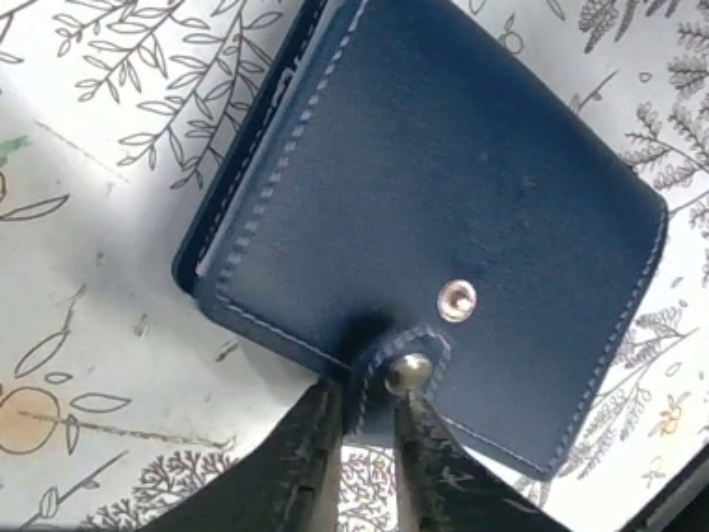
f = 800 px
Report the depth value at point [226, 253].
Approx. 5.3 inches.
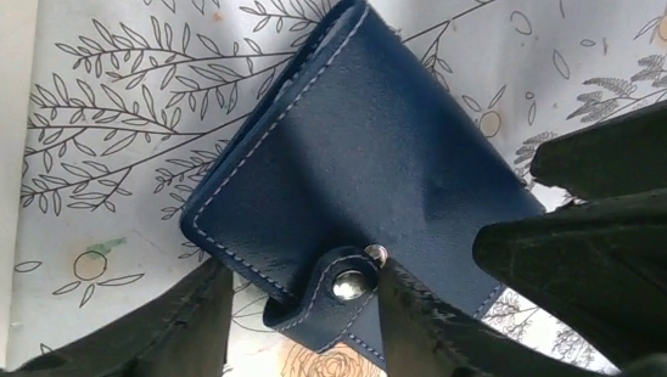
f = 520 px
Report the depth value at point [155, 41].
Approx. 4.9 inches.
